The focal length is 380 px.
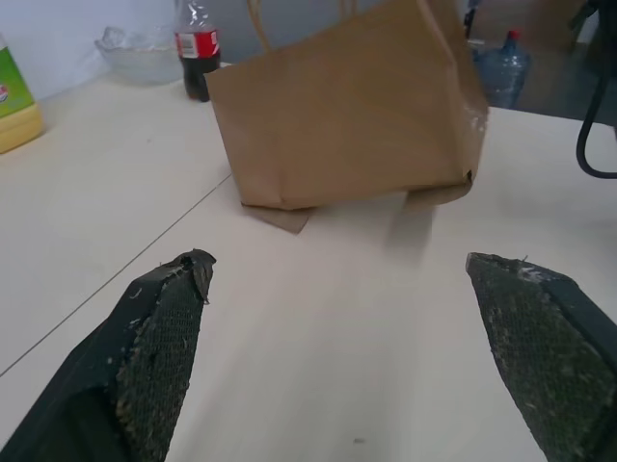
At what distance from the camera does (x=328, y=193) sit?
1.019ft

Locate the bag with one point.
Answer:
(347, 107)

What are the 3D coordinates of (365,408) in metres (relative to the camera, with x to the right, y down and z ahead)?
(0.034, 0.103, 0.221)

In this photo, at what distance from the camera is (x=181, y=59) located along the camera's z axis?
526 mm

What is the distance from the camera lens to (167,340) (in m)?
0.073

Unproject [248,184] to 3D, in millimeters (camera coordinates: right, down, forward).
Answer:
(-53, -44, 344)

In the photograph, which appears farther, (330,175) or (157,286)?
(330,175)

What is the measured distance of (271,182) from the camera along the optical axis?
0.330 m

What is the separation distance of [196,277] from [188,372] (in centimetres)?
2.2

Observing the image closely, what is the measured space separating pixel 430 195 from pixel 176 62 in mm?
499

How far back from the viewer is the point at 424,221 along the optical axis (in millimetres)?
342

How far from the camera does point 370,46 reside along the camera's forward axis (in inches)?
9.09

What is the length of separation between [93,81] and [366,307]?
0.616m

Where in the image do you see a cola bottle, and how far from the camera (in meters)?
(195,58), 0.518 meters

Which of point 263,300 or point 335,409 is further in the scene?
point 263,300

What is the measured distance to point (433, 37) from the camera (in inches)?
8.48

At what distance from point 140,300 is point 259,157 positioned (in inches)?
10.26

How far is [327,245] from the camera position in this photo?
1.066 ft
